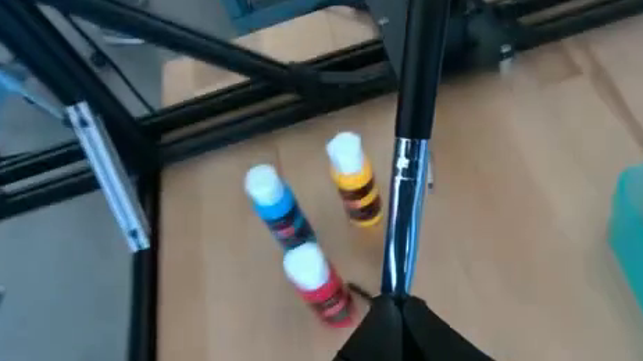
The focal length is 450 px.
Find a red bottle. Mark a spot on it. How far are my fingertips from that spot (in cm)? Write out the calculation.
Where the fingertips would meet: pixel (403, 318), depth ~ 10.9 cm
Red bottle: pixel (313, 276), depth ~ 30.8 cm
Ahead = object depth - fingertip depth = 30.8 - 10.9 = 19.9 cm
Right of the fingertips ~ -4.2 cm
Down from the fingertips ~ 0.6 cm
Total distance = sqrt(ahead**2 + right**2 + down**2) = sqrt(19.9**2 + (-4.2)**2 + 0.6**2) = 20.3 cm
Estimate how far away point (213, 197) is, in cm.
48.4
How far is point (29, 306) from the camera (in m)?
1.524
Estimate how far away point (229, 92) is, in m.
0.530
